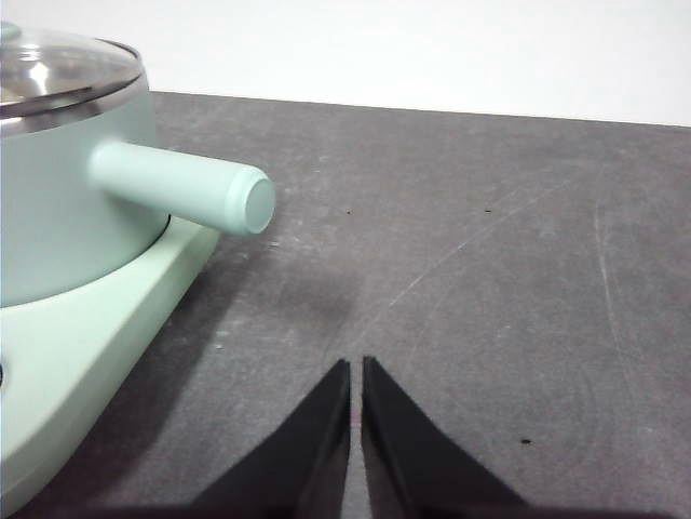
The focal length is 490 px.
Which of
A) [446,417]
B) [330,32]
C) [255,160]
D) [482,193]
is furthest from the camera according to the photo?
[330,32]

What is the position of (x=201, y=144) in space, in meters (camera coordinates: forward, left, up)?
(0.559, 0.175, 0.130)

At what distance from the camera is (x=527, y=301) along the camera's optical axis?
0.34 m

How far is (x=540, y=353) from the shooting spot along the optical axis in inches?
11.71

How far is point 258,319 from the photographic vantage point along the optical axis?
0.31 metres

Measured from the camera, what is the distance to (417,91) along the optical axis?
0.69 m

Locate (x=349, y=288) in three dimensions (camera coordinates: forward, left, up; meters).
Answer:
(0.344, 0.003, -0.022)

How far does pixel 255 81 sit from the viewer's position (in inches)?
27.90

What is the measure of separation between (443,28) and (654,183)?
324 mm

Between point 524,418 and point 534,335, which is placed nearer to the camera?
point 524,418

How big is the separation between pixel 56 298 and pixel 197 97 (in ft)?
1.77

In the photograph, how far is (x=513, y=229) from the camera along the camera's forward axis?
0.42m

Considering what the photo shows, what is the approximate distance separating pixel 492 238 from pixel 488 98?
0.35 meters

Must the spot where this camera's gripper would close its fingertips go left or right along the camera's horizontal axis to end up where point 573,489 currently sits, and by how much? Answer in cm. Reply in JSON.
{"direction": "right", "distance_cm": 10.0}

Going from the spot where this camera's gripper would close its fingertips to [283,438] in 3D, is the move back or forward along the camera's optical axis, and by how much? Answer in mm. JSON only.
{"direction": "back", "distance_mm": 40}

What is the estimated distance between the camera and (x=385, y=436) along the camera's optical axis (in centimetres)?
8.4

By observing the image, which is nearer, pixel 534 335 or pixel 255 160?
pixel 534 335

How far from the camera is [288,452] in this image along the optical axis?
0.08 m

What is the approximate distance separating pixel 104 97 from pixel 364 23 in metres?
0.50

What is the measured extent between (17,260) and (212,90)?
22.11 inches

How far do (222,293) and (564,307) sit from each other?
9.20 inches

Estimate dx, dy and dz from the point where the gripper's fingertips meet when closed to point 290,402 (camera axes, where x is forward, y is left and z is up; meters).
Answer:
(0.138, 0.035, -0.048)

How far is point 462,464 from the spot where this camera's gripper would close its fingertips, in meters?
0.05

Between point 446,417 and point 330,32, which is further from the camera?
point 330,32

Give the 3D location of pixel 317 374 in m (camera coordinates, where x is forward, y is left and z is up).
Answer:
(0.278, 0.021, -0.067)

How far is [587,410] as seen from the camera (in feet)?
0.86

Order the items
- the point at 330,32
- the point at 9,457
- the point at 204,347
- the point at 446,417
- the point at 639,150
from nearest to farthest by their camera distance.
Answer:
the point at 9,457 → the point at 446,417 → the point at 204,347 → the point at 639,150 → the point at 330,32
